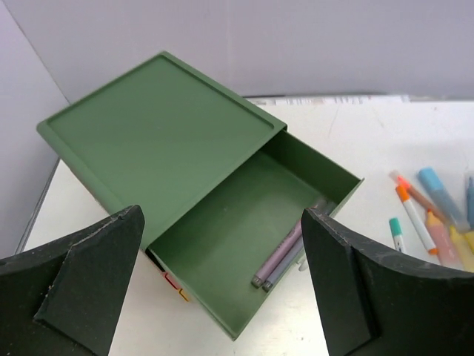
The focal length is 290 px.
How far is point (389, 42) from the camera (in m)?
0.557
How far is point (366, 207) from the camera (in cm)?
48.8
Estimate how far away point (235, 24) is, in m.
0.532
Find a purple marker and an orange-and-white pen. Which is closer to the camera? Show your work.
Purple marker: at (290, 239), depth ≈ 30.1 cm
Orange-and-white pen: at (417, 222), depth ≈ 46.2 cm
Comparison: 30.1 < 46.2
Answer: purple marker
